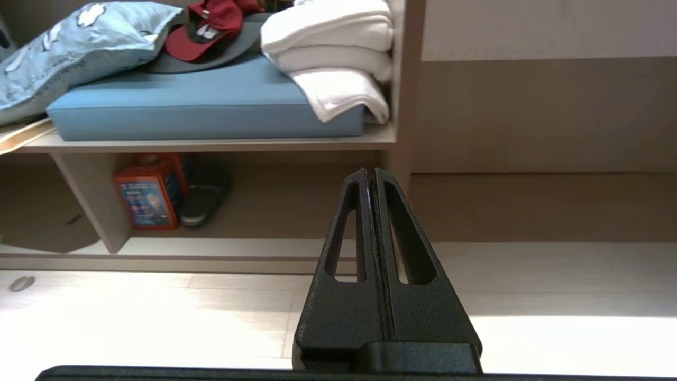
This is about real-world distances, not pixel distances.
Calculate the distance from point (342, 93) to point (640, 202). Answer: 1144 millimetres
how far away is point (638, 244) from point (97, 265) Answer: 1614 millimetres
how far between point (535, 19) and point (363, 145) Answer: 378 millimetres
point (640, 202) further from lens than point (535, 19)
Return a boolean. Answer: True
Ranking point (363, 145) and point (638, 244) by distance from the camera, which comes out farther? Answer: Point (638, 244)
Estimate depth: point (342, 93). Answer: 717 millimetres
Which is at less depth: point (548, 116) or point (97, 265)? Answer: Point (97, 265)
